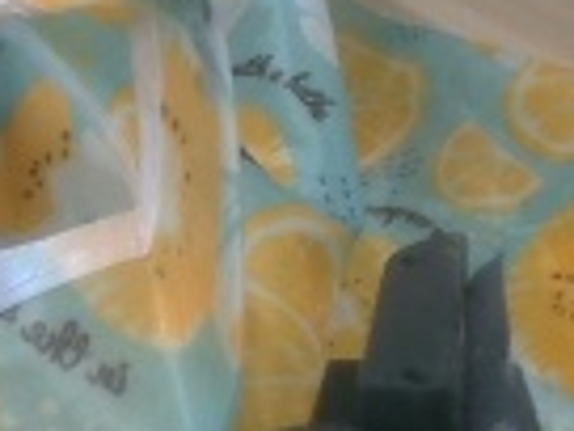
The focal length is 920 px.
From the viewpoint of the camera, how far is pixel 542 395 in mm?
157

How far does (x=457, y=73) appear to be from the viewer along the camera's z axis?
233 millimetres

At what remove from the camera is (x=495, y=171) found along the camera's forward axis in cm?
20.6

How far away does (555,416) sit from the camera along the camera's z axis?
15.2 cm

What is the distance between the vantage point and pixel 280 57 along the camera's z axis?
191 millimetres

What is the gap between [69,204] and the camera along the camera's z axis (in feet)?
0.53

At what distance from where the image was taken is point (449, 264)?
0.10 m

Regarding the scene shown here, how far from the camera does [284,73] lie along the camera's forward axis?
0.19m
